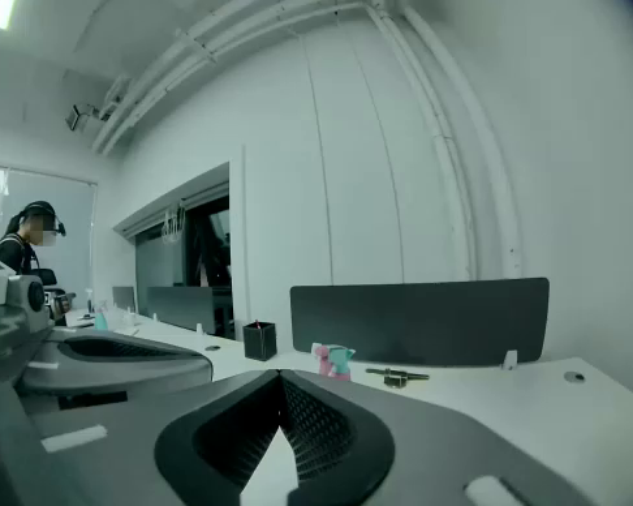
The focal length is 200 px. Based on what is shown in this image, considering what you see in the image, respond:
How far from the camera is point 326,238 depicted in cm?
89.5

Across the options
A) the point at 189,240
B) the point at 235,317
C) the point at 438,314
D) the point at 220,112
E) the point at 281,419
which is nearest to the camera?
the point at 281,419

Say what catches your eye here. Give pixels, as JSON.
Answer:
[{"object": "person", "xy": [34, 234]}]

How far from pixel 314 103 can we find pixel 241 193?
65.0 centimetres

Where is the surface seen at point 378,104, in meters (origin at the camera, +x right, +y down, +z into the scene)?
(0.329, -0.730, 0.863)

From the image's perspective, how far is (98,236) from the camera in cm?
148.1

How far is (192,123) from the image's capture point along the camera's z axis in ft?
4.20

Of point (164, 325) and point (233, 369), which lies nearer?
point (233, 369)

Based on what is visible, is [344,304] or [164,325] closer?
[344,304]

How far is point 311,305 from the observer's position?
0.63 metres

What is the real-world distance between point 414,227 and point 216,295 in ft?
4.47

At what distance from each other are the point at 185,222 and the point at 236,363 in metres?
1.40

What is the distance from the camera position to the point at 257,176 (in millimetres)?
1031

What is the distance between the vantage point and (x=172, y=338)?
0.72 meters

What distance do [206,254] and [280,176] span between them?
3.265ft

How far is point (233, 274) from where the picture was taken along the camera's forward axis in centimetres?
99.7

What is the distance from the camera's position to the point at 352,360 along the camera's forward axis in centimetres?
59.0

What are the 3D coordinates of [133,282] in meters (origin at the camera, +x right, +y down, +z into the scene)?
(-2.337, 0.348, 1.842)
